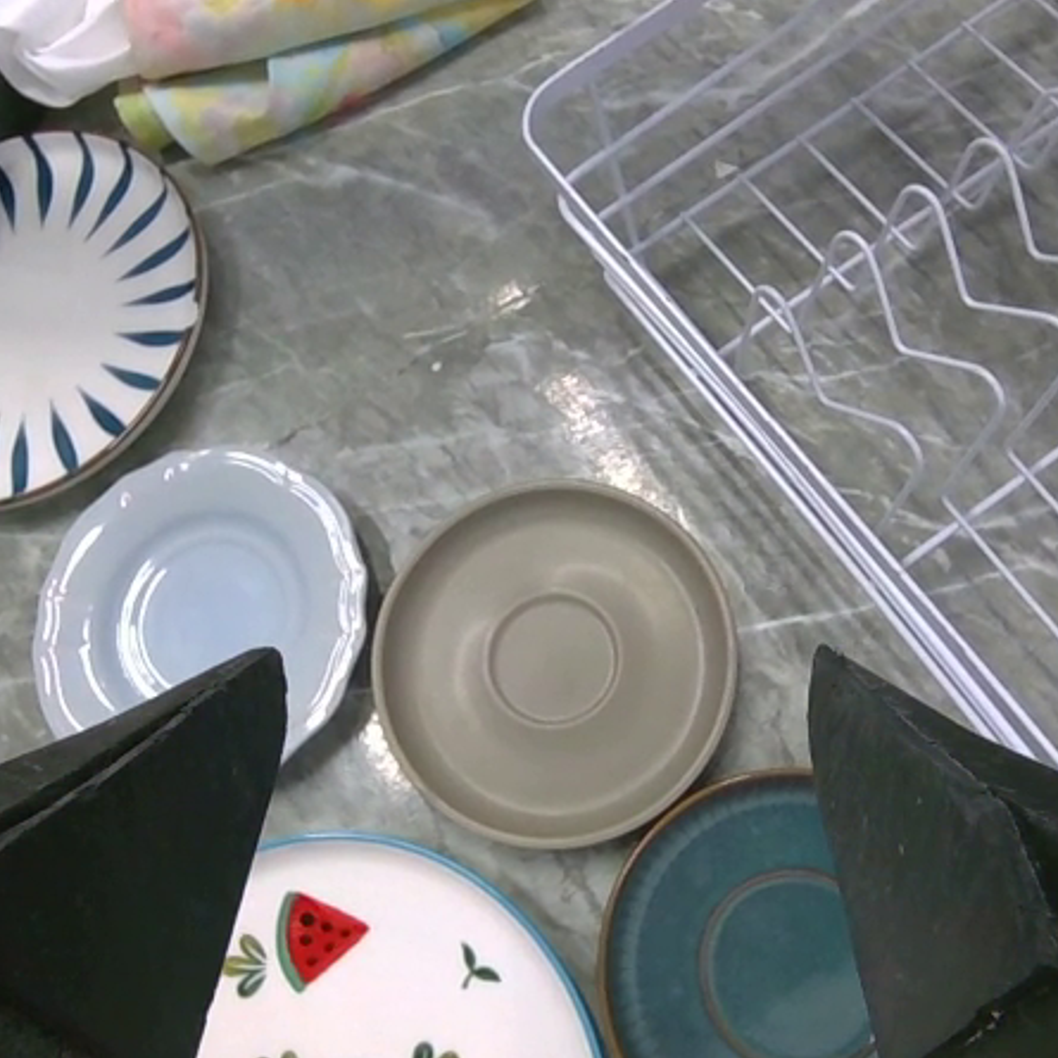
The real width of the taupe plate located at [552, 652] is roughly 0.142 metres.
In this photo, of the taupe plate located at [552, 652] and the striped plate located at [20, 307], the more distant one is the striped plate.
